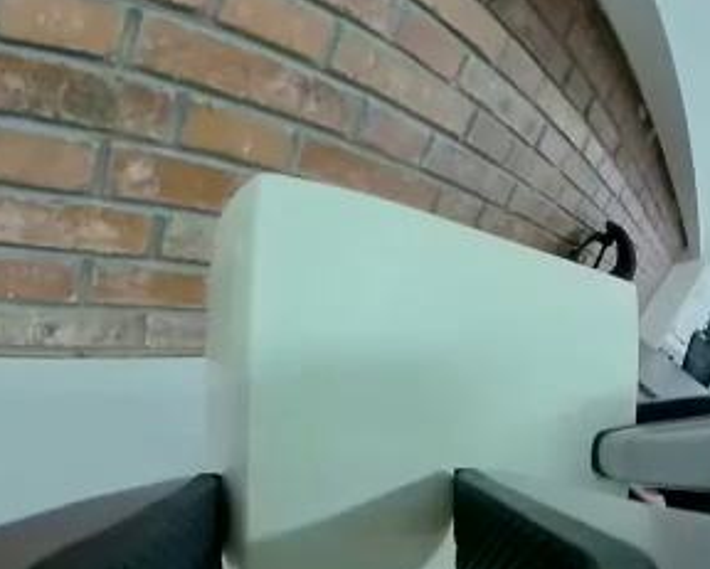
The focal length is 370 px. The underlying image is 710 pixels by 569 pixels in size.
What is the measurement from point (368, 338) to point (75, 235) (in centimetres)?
34.6

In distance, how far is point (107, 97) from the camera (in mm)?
262

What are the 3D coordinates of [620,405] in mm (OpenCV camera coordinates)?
(118, 52, 143)

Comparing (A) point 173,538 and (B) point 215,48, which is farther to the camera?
(B) point 215,48

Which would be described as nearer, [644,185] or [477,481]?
[477,481]

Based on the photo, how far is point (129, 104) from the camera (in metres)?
0.28

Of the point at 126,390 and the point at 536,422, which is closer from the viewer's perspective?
the point at 536,422

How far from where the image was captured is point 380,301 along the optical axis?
0.300 feet

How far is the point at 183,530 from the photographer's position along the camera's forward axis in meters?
0.06

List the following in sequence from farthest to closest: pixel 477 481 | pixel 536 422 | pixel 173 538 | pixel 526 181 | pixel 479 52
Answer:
pixel 526 181
pixel 479 52
pixel 536 422
pixel 477 481
pixel 173 538

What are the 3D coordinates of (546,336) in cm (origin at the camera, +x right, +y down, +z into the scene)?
(6.3, 1.7, 11.6)

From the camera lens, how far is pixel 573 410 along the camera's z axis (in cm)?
12.4

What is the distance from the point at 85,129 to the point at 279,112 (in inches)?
7.23

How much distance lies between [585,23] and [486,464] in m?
0.74

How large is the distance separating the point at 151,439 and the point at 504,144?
0.63 m

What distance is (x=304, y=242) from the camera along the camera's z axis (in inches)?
3.39

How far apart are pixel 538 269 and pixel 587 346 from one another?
0.132 feet

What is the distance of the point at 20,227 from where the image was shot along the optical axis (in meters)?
0.27

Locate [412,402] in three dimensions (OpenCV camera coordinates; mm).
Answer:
(15, 30, 92)

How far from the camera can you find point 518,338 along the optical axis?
0.360 feet

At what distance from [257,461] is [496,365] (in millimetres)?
71

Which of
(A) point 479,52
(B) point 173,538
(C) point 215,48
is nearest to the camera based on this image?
(B) point 173,538

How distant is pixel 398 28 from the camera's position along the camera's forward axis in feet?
1.22
